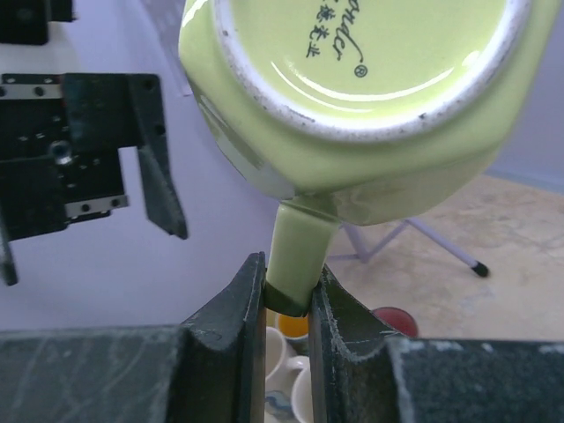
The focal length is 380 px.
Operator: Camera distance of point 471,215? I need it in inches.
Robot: 28.3 in.
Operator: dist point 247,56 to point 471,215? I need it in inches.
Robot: 29.3 in.
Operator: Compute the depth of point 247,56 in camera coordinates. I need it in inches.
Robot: 2.9 in.
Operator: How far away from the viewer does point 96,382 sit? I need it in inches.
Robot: 1.2 in.
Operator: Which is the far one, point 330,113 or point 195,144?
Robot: Point 195,144.
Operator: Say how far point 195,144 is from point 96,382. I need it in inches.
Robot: 29.1 in.
